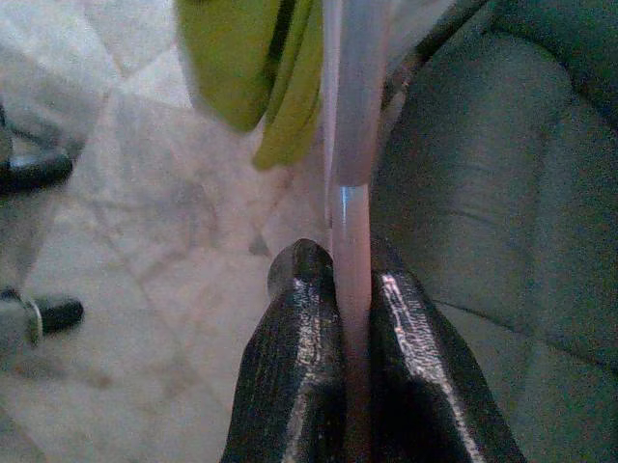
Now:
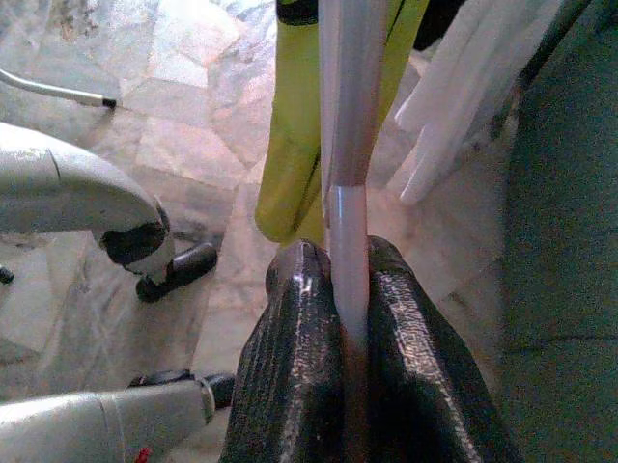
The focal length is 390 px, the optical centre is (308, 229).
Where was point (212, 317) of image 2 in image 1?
[58, 235]
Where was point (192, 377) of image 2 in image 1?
[17, 297]
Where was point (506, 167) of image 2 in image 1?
[385, 138]
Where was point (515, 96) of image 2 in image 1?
[407, 73]
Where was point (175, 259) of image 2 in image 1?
[14, 162]
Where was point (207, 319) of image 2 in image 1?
[50, 236]
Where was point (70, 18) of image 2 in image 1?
out of view
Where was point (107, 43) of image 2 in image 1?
out of view
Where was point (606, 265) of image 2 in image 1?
[439, 240]
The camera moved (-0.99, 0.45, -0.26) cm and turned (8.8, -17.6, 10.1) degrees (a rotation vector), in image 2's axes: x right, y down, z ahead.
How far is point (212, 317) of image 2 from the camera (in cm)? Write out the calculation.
Match in image 1: (58, 235)
Lens distortion: small
Corrected for the turn = (58, 235) rotated by (-8.8, 17.6, -10.1) degrees = (209, 320)
Disparity in x = 209 − 212 = -3 px, too small to triangulate
Estimated depth ≈ 82.7 cm
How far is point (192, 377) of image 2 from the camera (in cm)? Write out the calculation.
Match in image 1: (17, 297)
Lens distortion: small
Corrected for the turn = (17, 297) rotated by (-8.8, 17.6, -10.1) degrees = (183, 381)
Disparity in x = 183 − 192 = -9 px, too small to triangulate
Estimated depth ≈ 52.0 cm
